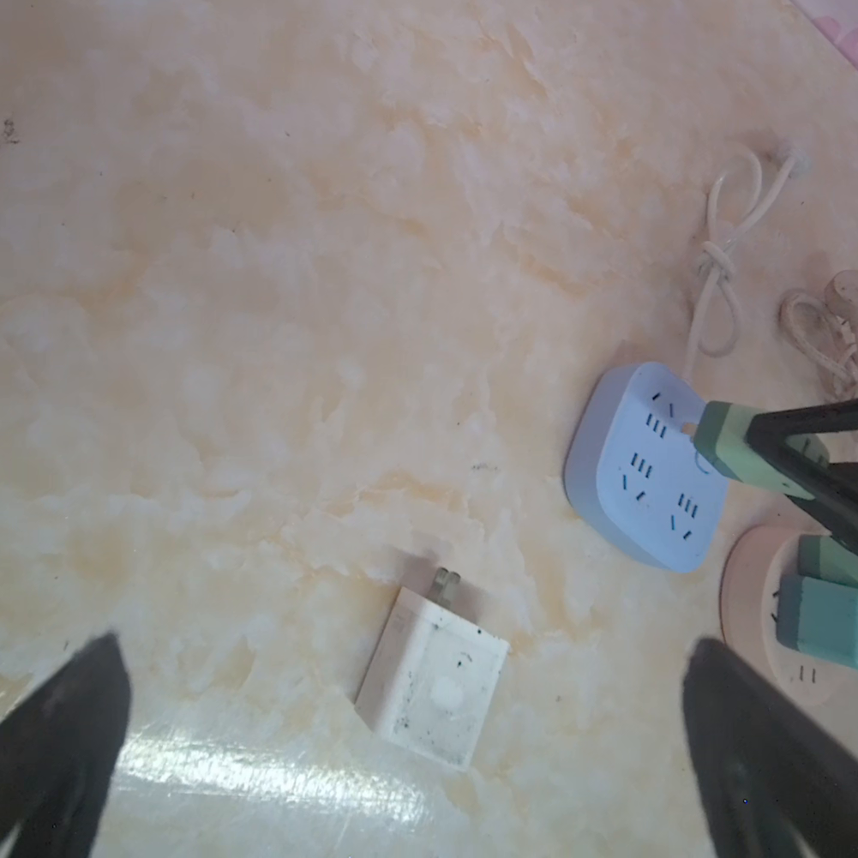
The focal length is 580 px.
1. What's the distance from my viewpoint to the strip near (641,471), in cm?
About 32.8 centimetres
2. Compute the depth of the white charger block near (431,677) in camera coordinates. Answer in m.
About 0.258 metres
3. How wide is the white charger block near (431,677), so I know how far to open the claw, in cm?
About 5.9 centimetres
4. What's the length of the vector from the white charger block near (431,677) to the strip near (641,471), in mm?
About 159 millimetres
